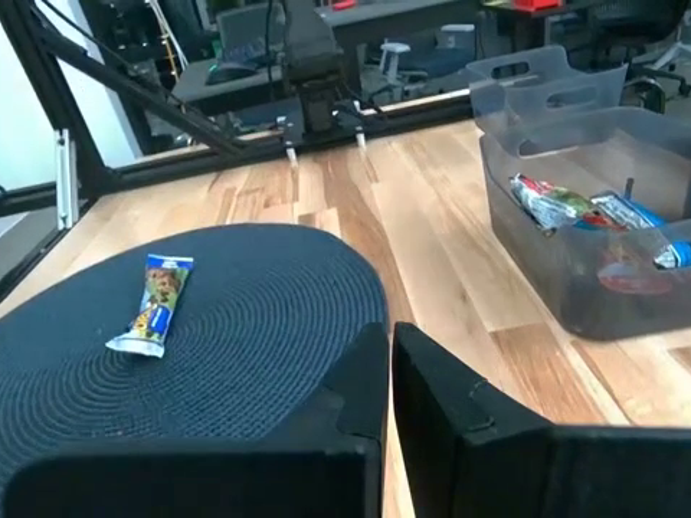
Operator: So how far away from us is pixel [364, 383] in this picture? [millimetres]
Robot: 73 millimetres
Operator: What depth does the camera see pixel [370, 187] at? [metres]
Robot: 0.562 metres
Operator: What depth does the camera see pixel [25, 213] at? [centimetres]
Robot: 74.1 centimetres
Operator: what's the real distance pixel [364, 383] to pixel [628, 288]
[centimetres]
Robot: 25.0 centimetres
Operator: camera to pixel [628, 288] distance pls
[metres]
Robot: 0.266 metres
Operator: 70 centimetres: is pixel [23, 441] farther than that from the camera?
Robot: no
